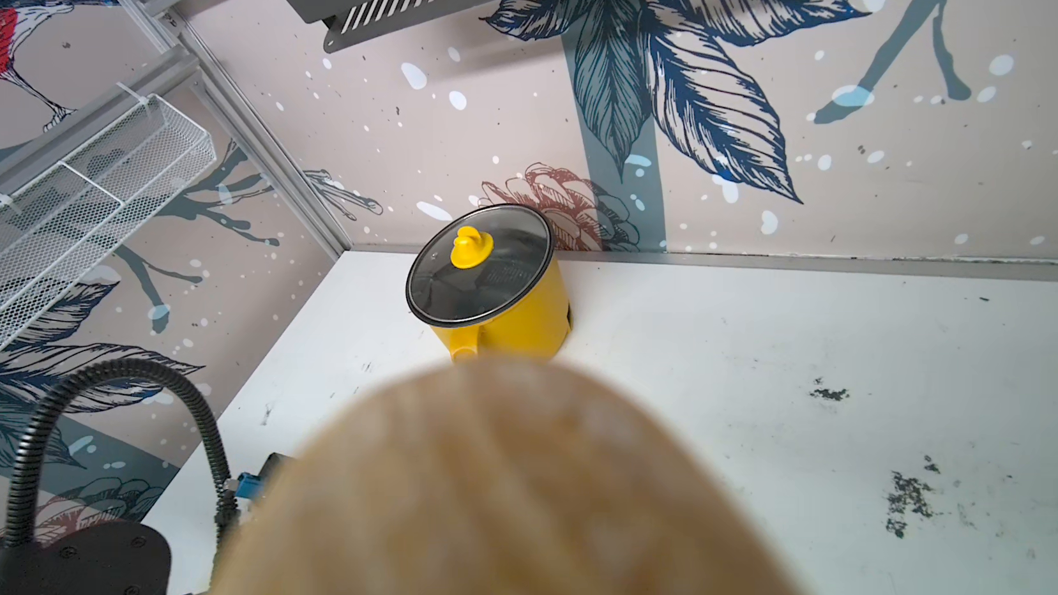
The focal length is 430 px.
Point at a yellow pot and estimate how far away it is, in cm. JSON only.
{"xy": [485, 285], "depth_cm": 43.5}
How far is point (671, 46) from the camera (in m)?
0.404
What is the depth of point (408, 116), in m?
0.592
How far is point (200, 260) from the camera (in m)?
0.692
